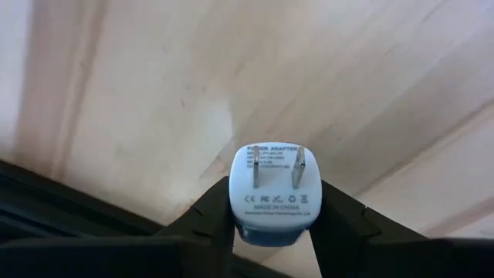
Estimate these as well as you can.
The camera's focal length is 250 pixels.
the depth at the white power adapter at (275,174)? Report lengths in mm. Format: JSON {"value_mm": 84}
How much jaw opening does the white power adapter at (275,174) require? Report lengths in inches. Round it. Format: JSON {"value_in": 1}
